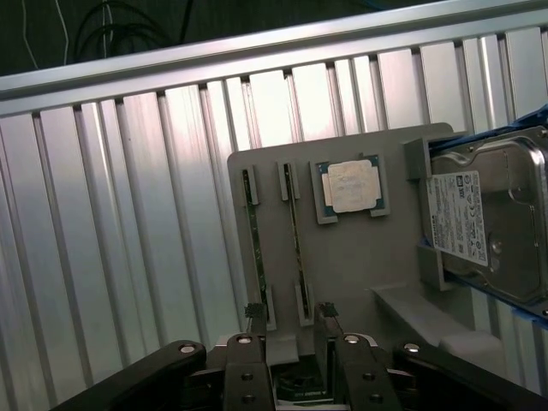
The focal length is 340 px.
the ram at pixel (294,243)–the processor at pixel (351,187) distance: 7 centimetres
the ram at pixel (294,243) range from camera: 30 centimetres
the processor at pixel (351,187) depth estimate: 29 centimetres
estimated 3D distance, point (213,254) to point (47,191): 17 centimetres
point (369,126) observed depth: 31 centimetres
